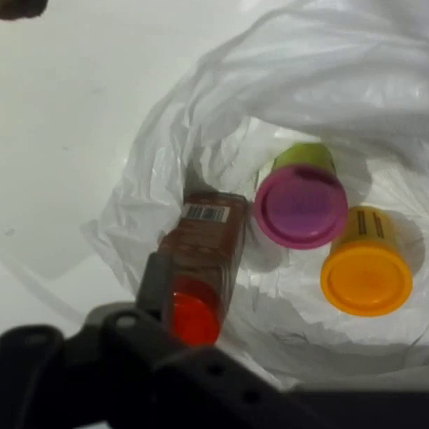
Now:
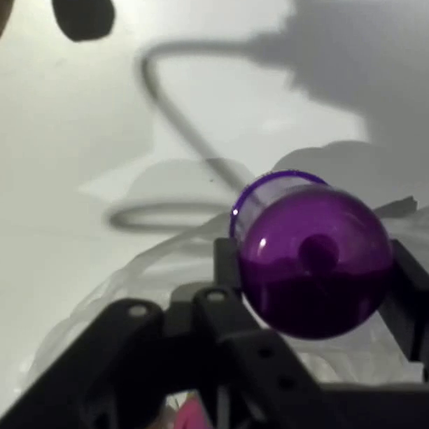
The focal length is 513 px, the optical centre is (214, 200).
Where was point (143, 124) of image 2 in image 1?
out of view
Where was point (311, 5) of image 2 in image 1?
out of view
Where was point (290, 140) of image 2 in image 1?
out of view
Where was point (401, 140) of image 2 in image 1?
out of view
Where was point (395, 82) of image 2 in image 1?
out of view
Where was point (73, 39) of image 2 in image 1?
out of view
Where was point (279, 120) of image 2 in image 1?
out of view
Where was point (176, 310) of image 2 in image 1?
on the gripper
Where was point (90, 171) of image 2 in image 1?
out of view
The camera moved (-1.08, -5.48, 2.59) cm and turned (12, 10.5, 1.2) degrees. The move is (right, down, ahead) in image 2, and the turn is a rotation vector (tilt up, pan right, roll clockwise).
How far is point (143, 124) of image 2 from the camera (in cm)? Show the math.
Same point in image 1: out of view, so can't triangulate
Depth by eye ≈ 25.5 cm
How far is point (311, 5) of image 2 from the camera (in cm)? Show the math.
Same point in image 1: out of view, so can't triangulate
Depth by eye ≈ 23.5 cm
